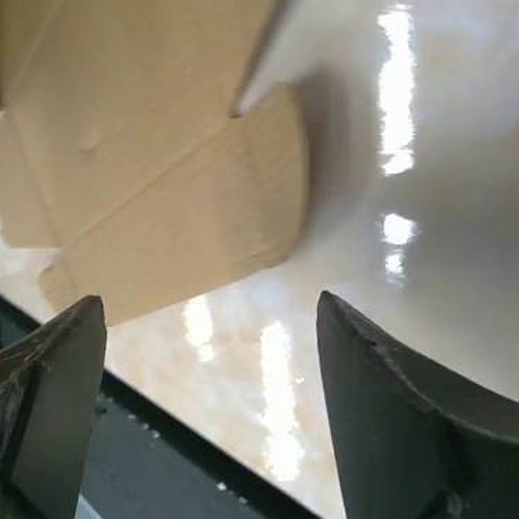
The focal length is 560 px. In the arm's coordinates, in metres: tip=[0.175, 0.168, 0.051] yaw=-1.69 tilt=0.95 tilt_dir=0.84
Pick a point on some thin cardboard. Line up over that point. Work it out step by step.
Thin cardboard: at (104, 7)
Spot straight below the gripper: (312, 261)
Gap right in the image ≈ -0.108 m
Gap up in the image ≈ 0.073 m
Image right, in the arm's axes = (cos(yaw), sin(yaw)) = (cos(-1.69), sin(-1.69)) = (-0.119, -0.993)
Image up, in the arm's axes = (-sin(yaw), cos(yaw)) = (0.993, -0.119)
Move = gap right * image right + gap up * image up = -0.108 * (-0.119, -0.993) + 0.073 * (0.993, -0.119) = (0.085, 0.099) m
New position = tip + move = (0.175, 0.168) + (0.085, 0.099) = (0.260, 0.267) m
Distance to move = sqrt(0.085^2 + 0.099^2) = 0.130 m
Lined up before moving (within 0.02 m)? 0.130 >= 0.02, so no
